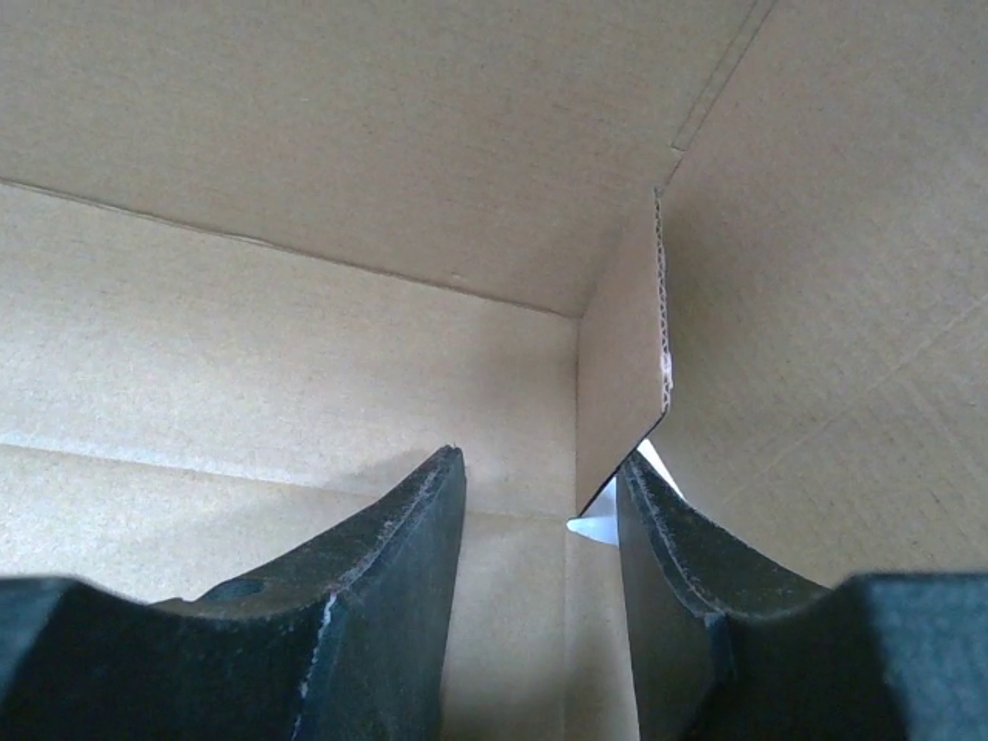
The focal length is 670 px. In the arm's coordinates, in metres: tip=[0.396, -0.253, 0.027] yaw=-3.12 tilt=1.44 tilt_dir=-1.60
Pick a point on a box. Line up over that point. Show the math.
Box: pixel (292, 235)
Going straight down, the gripper lands at: (517, 486)
Gap right in the picture ≈ -0.062 m
Gap up in the picture ≈ 0.052 m
Picture right, in the arm's axes = (cos(yaw), sin(yaw)) = (cos(-3.12), sin(-3.12)) = (-1.000, -0.022)
Picture up, in the arm's axes = (-sin(yaw), cos(yaw)) = (0.022, -1.000)
Move = gap right × picture right + gap up × picture up = -0.062 × (-1.000, -0.022) + 0.052 × (0.022, -1.000) = (0.063, -0.051) m
New position = tip + move = (0.396, -0.253) + (0.063, -0.051) = (0.459, -0.304) m
Distance to move = √(0.063² + (-0.051)²) = 0.081 m
Lined up to begin with (within 0.02 m)? 0.081 ≥ 0.02, so no
